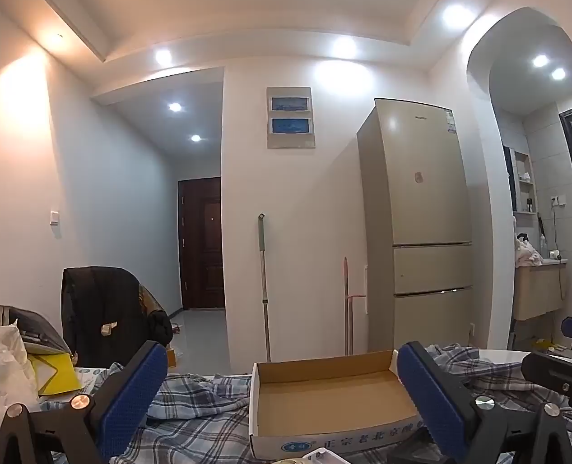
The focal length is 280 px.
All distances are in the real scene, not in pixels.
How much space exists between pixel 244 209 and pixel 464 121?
1.698 metres

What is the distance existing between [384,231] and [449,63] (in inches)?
59.86

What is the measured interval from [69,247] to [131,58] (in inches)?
60.72

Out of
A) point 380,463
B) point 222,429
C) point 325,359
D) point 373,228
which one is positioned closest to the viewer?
point 380,463

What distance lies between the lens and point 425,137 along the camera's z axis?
1.349 metres

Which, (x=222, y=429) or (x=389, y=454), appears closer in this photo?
(x=389, y=454)

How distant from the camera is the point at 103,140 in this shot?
2.146 meters

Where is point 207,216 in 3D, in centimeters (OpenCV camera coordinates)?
(-126.4, -26.2, 436.4)

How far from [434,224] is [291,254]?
89.3 cm

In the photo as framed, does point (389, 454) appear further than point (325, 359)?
No

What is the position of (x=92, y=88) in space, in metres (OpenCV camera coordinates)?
(-1.705, -1.352, 1.792)

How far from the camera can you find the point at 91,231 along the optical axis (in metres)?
1.988

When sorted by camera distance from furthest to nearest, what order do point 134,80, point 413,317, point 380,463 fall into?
point 134,80, point 413,317, point 380,463

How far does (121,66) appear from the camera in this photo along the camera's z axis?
1.654m

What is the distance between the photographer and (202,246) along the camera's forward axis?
4331 mm

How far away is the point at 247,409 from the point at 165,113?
3054 mm

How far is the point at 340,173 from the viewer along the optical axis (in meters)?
1.831

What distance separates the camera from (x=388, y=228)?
54.50 inches

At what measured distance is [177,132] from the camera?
319.0 centimetres

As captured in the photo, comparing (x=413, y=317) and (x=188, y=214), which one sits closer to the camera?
(x=413, y=317)

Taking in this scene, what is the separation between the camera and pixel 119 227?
2520 millimetres

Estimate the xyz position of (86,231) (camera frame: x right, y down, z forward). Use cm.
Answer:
(-168.3, -5.6, 191.7)

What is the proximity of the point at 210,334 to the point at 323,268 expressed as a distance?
187.5cm
